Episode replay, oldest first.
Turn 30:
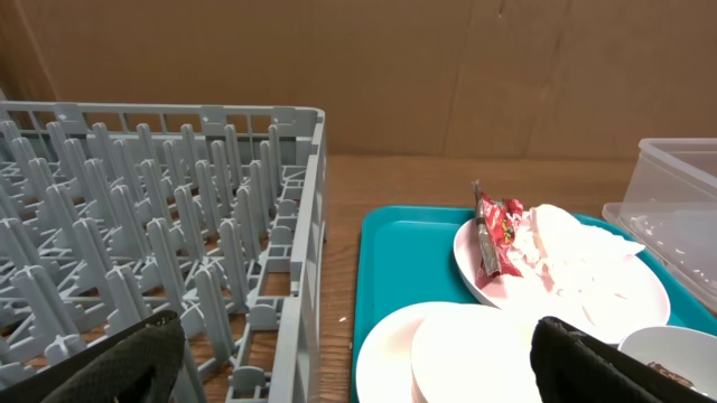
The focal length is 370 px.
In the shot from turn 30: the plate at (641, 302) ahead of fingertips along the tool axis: 18.1 cm.
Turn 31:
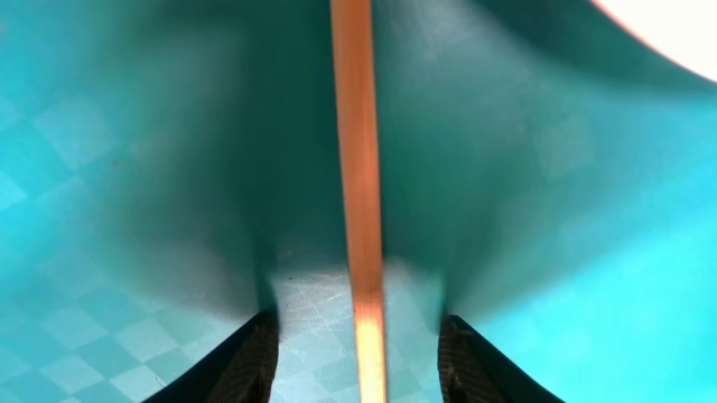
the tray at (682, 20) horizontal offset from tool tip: Right: 6.4 cm.
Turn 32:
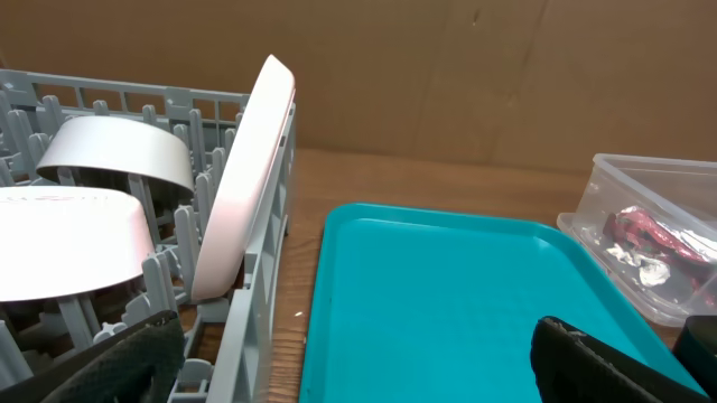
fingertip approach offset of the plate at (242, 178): 10.8 cm.
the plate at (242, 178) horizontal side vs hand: Left.
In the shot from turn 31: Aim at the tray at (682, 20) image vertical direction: Up.
